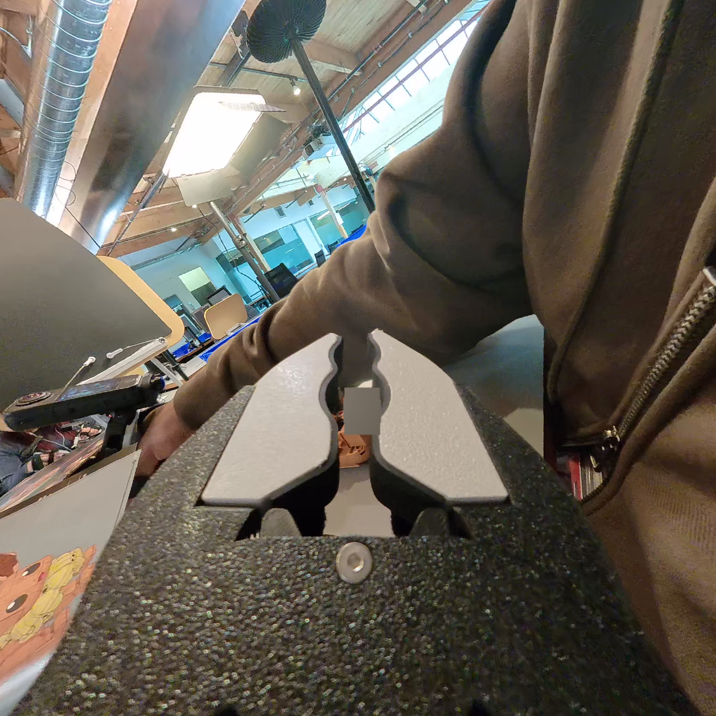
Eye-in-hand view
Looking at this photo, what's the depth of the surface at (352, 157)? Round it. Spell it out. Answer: one hundred fifty-four centimetres
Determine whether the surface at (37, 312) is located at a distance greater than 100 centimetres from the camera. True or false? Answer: false
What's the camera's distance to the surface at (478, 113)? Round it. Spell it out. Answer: eighteen centimetres
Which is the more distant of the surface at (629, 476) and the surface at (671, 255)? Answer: the surface at (629, 476)
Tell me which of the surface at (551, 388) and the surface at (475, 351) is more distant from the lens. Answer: the surface at (475, 351)
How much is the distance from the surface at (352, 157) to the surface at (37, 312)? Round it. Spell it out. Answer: one hundred forty-eight centimetres
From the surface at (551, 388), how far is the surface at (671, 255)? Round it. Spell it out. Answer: ten centimetres
